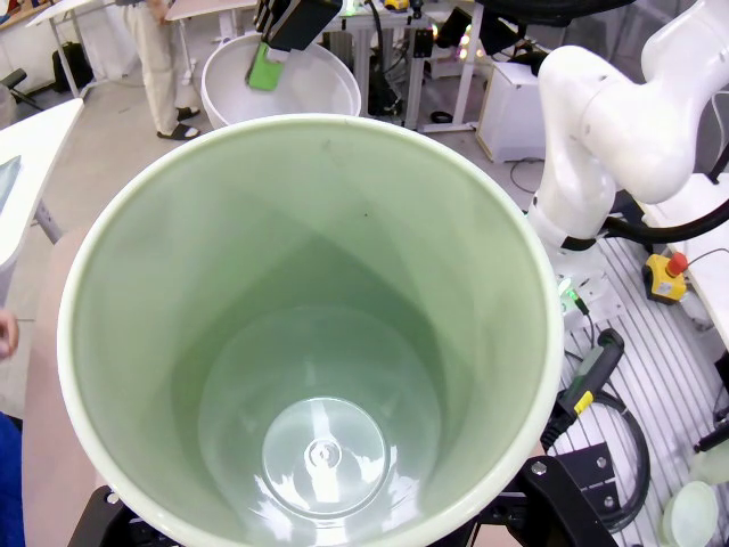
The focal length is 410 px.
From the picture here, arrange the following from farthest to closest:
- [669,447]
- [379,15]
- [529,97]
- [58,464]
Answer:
1. [529,97]
2. [379,15]
3. [669,447]
4. [58,464]

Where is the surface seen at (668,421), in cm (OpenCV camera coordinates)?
(53.2, 23.6, 53.4)

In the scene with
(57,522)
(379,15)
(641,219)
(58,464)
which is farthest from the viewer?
(379,15)

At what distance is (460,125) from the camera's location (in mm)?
2215

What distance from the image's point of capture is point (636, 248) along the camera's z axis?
2.456 feet

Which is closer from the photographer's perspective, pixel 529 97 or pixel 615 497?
pixel 615 497

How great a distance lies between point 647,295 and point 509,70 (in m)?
1.54

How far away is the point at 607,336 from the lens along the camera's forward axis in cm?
57.9

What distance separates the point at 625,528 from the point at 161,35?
7.711 ft

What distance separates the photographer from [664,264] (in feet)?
2.15

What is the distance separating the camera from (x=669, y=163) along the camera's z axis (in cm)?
32.9

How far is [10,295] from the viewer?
4.825 ft

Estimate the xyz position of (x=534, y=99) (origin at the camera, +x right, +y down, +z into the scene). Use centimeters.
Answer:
(87.7, -89.7, 176.3)

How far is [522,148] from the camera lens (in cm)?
203.1

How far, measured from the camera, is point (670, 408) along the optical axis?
0.55 metres

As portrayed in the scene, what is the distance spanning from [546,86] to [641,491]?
0.60 m

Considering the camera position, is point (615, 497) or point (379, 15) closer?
point (615, 497)

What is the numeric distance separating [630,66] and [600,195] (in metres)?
3.18

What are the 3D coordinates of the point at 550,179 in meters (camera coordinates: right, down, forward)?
(0.266, -0.141, 0.511)

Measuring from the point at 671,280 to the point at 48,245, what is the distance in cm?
237.3

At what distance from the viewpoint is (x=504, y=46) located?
2.17m

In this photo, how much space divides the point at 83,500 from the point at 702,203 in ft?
4.30
